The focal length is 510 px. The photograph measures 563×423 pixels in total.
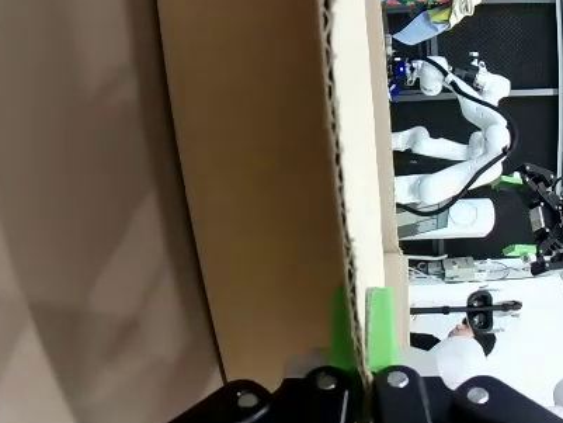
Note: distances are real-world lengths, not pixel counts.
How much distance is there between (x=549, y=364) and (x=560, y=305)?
785 mm

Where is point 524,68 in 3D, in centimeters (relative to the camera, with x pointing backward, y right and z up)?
(-411.2, 218.4, 129.3)

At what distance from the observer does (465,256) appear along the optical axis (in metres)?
4.97

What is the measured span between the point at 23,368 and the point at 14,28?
0.10 meters

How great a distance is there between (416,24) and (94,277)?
2.87m

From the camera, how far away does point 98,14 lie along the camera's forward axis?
0.18 metres

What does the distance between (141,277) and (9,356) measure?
83 millimetres

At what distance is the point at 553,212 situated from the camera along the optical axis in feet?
2.02

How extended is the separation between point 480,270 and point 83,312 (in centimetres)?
517.4

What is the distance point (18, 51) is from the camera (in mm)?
139

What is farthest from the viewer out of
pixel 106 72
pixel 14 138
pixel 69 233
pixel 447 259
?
pixel 447 259

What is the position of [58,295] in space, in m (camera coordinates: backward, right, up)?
(-0.158, -0.075, -0.029)

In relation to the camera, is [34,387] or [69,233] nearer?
[34,387]

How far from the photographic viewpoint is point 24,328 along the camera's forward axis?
0.462 feet

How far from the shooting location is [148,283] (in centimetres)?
21.6

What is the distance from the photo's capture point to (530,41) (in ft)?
13.13

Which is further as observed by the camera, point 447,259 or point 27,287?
point 447,259

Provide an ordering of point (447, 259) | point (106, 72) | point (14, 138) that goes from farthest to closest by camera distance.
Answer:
point (447, 259) → point (106, 72) → point (14, 138)

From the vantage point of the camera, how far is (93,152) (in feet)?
0.59

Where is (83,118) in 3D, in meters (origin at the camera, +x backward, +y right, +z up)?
(-0.175, -0.073, 0.033)

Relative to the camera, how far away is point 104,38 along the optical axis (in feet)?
0.61

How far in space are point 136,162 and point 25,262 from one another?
0.08 m
